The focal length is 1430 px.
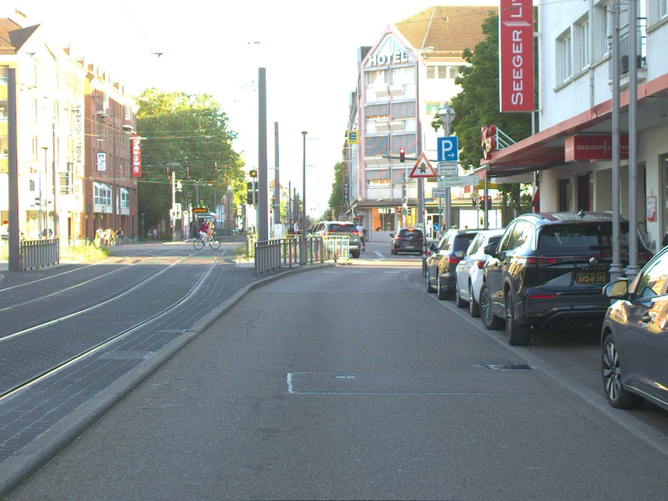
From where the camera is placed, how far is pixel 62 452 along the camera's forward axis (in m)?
9.28

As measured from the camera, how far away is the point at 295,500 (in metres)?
7.97

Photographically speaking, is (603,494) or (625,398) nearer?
(603,494)

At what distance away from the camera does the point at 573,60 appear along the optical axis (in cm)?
4073

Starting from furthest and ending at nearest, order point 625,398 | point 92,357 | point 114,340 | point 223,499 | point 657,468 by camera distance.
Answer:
point 114,340, point 92,357, point 625,398, point 657,468, point 223,499

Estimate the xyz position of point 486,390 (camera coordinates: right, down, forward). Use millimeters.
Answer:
(1430, 1300, 13416)

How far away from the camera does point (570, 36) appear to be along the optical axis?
4055 centimetres

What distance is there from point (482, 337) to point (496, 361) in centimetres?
359

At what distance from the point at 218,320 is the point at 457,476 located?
44.5 feet

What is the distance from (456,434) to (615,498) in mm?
2524

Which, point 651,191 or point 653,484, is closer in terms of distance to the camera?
point 653,484

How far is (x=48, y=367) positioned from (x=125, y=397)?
114 inches

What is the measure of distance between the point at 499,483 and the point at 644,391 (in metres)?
2.78

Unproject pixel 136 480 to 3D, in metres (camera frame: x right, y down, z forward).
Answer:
(-1.20, 1.38, 8.67)

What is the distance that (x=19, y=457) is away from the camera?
8.97 m

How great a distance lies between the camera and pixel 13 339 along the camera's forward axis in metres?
18.7

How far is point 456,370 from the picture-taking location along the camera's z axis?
50.6 feet

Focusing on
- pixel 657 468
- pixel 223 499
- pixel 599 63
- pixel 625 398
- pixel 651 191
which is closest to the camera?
pixel 223 499

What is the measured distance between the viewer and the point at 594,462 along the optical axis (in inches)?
370

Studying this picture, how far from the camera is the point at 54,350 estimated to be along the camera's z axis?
55.8 feet

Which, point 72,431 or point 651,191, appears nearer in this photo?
point 72,431

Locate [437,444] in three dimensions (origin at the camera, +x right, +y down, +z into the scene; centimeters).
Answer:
(74, 137, 1016)

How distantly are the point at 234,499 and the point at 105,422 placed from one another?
3.04m
